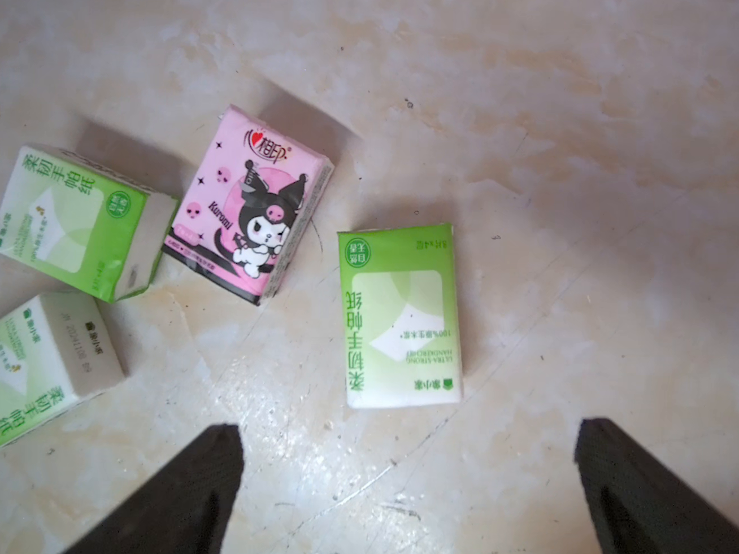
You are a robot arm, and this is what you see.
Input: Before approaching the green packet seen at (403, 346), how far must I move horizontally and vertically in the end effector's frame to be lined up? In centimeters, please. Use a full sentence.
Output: To line the gripper up with the green packet seen at (403, 346) in its own frame, it should move 0.1 centimeters to the left and 2.3 centimeters down.
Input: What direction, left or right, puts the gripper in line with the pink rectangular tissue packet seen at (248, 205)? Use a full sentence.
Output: Relative to the gripper, the pink rectangular tissue packet seen at (248, 205) is on the left.
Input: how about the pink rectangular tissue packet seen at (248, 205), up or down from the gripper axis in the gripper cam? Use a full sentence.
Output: For the fingers to point right at the pink rectangular tissue packet seen at (248, 205), the wrist-cam view says move up.
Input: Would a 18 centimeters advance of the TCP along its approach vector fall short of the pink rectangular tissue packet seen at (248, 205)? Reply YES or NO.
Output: NO
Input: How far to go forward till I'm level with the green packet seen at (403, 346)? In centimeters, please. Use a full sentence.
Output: The remaining forward travel before the fingers are even with the green packet seen at (403, 346) is 6.4 centimeters.
